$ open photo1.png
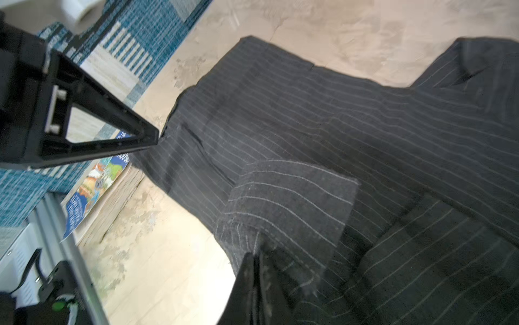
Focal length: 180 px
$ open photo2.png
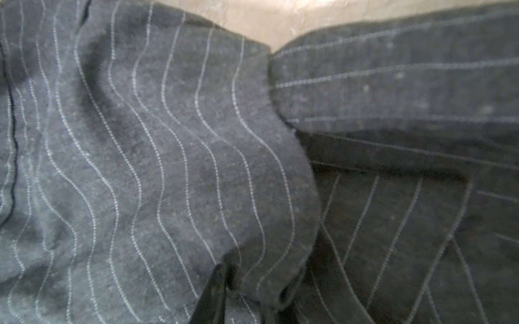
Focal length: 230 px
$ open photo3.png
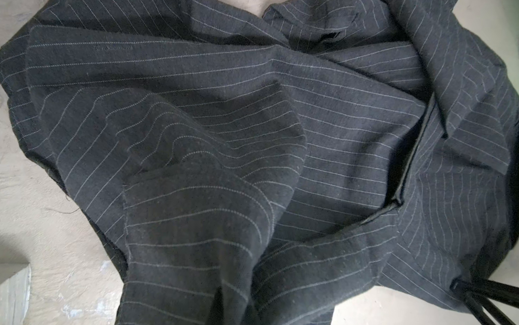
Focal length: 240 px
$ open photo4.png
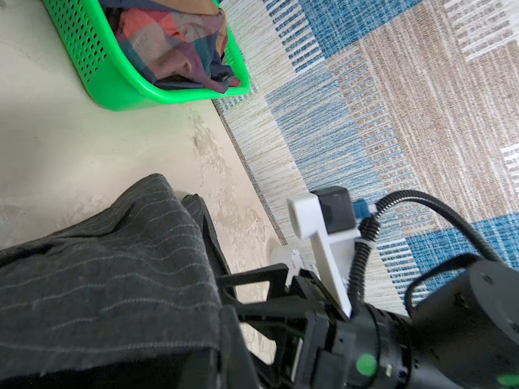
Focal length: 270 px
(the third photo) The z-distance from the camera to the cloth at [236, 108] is 8.2 in.
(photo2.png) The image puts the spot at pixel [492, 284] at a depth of 3.0 in.
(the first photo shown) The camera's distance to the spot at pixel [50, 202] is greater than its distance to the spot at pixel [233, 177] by 6.7 in.
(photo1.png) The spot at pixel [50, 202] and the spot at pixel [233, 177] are 20.3 in apart.
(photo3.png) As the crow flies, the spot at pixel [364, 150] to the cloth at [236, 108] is 5.8 in.
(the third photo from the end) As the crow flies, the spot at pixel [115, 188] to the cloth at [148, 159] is 0.8 in.
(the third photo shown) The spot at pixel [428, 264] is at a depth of 11.7 in.
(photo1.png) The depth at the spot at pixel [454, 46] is 9.6 in.
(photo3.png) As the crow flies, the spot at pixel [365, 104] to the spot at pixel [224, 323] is 9.4 in.
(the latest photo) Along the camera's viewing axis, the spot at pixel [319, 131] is 23.5 in out.
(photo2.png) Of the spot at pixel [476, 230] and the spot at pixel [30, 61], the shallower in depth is the spot at pixel [476, 230].
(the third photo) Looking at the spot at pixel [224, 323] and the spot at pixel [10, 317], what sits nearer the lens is the spot at pixel [224, 323].
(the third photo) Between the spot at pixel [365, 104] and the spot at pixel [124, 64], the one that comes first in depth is the spot at pixel [124, 64].
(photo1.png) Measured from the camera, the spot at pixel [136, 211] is 13.8 in away.
